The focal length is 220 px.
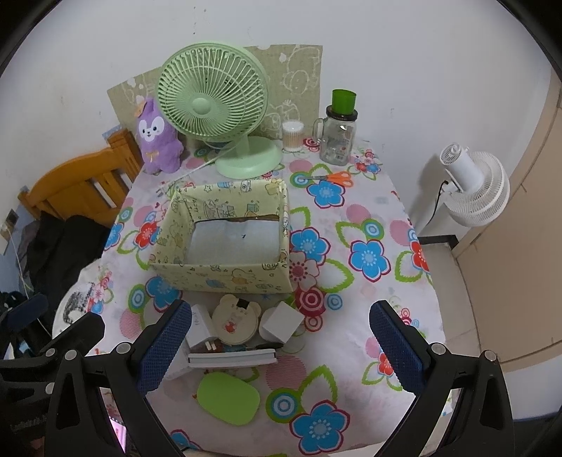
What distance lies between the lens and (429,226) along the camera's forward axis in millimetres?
1040

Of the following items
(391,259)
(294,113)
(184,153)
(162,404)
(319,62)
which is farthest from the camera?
(184,153)

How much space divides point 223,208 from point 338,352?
0.304 m

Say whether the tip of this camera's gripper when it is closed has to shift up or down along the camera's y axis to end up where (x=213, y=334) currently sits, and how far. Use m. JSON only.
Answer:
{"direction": "down", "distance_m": 0.098}

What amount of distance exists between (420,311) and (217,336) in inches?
13.09

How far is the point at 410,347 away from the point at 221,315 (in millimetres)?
293

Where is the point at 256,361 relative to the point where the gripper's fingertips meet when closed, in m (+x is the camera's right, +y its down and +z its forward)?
(-0.030, 0.117, 0.114)

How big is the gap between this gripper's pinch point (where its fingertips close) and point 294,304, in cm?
20.8

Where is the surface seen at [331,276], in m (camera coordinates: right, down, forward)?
(0.085, 0.059, 0.348)

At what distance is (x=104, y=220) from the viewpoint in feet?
2.487

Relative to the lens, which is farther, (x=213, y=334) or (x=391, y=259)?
(x=391, y=259)

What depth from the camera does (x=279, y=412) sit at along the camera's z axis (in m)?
0.235

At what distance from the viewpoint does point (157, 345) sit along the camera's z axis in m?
0.071

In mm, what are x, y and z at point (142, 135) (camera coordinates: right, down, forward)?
(-365, -279, 441)

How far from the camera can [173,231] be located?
1.058ft

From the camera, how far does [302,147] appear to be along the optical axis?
552 millimetres

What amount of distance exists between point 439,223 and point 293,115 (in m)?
1.054

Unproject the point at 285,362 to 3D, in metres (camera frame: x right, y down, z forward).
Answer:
(0.009, 0.176, 0.276)

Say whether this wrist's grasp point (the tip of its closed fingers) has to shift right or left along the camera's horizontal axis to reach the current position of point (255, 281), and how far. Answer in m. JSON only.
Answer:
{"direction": "left", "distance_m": 0.032}

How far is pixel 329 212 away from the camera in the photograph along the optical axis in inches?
16.57

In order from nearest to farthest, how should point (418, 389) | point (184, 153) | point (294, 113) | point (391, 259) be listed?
1. point (418, 389)
2. point (391, 259)
3. point (294, 113)
4. point (184, 153)

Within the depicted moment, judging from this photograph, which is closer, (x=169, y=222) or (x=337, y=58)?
(x=169, y=222)

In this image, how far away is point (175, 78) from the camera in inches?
9.76

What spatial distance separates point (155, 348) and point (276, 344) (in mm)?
236

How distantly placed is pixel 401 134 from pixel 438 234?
0.891m

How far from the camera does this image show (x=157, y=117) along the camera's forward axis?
1.382 feet

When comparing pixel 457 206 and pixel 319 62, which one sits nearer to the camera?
pixel 319 62
